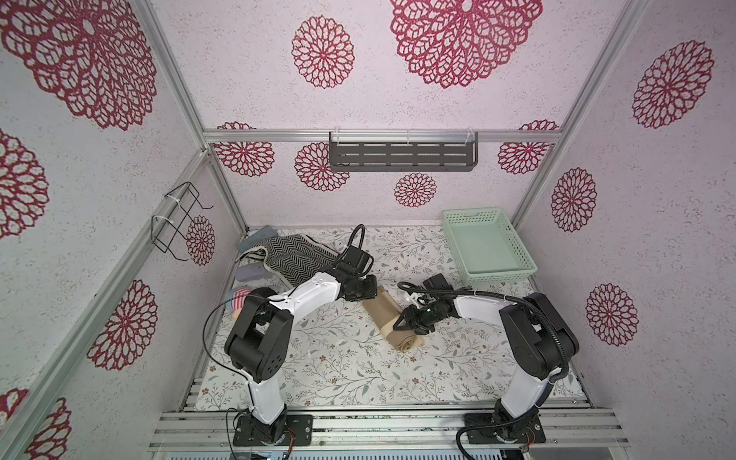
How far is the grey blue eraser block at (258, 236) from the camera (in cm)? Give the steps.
True size ≈ 14.6 cm
Endpoints: (242, 243), (275, 228)
Size in pixels = √((275 - 242)² + (243 - 228)²) = 36 px
Focal length ≈ 290 px
Distance = focal length · true size / size in pixels = 290 · 14.6 / 36 = 117.6 cm
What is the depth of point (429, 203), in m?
1.20
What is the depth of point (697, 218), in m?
0.58
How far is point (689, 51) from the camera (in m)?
0.60
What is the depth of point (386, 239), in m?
1.20
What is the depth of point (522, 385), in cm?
58.4
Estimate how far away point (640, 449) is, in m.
0.71
